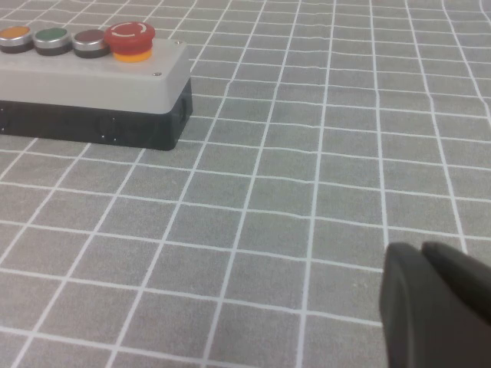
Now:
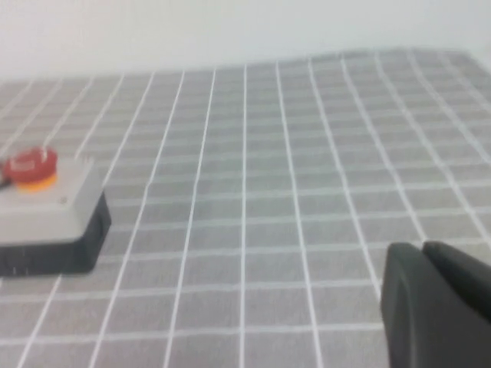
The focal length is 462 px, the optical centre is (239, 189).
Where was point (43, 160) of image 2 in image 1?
[142, 30]
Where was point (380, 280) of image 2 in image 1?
[454, 196]
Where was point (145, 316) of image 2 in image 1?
[219, 192]
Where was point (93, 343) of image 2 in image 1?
[171, 206]
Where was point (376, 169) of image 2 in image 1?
[465, 97]
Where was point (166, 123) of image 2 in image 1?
[251, 30]
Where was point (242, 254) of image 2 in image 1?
[316, 155]
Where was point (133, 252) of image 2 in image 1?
[211, 140]
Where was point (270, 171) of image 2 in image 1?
[353, 85]
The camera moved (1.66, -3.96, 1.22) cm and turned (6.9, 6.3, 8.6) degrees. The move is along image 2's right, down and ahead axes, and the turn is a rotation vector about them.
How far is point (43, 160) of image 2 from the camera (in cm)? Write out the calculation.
In image 1: (142, 30)
Lens distortion: small
Corrected for the turn = (142, 30) rotated by (-6.9, -6.3, -8.6) degrees = (73, 106)
Shift in y = 106 - 160 = -54 px
Pixels from centre = 106 - 189 = -83 px
Depth = (focal length * move down - pixels from centre * move ahead) / shift = (462 * (-3.96) - (-83) * 1.22) / (-54) = (-1829.52 - (-101.26)) / (-54) = -1728.26 / (-54) = 32.0 cm
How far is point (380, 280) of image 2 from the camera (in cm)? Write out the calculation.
In image 1: (454, 196)
Lens distortion: small
Corrected for the turn = (454, 196) rotated by (-6.9, -6.3, -8.6) degrees = (399, 223)
Shift in y = 223 - 280 = -57 px
Pixels from centre = 223 - 189 = 34 px
Depth = (focal length * move down - pixels from centre * move ahead) / shift = (462 * (-3.96) - 34 * 1.22) / (-57) = (-1829.52 - 41.48) / (-57) = -1871 / (-57) = 32.8 cm
